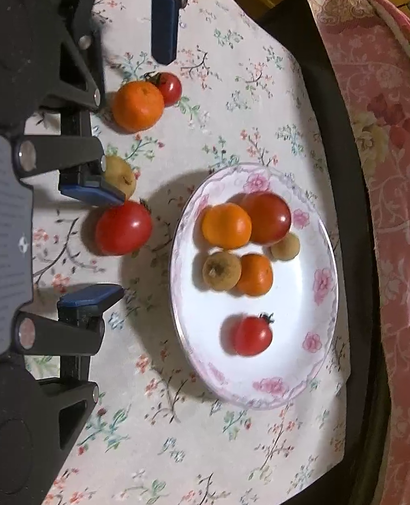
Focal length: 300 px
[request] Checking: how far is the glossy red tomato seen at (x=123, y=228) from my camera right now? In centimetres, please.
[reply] 15.7 centimetres
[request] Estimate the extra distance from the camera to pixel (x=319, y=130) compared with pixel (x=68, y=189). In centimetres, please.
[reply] 26.9 centimetres
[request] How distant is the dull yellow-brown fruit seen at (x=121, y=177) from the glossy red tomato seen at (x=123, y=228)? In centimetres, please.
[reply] 2.8 centimetres
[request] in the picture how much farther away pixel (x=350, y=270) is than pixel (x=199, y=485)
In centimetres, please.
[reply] 13.3 centimetres
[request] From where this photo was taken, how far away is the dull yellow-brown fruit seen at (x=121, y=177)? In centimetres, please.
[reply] 15.7 centimetres
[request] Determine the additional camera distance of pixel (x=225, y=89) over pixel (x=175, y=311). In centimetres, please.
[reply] 10.5 centimetres
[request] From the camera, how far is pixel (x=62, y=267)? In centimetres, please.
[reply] 15.6 centimetres
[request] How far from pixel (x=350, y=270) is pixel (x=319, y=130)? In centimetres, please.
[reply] 18.9 centimetres
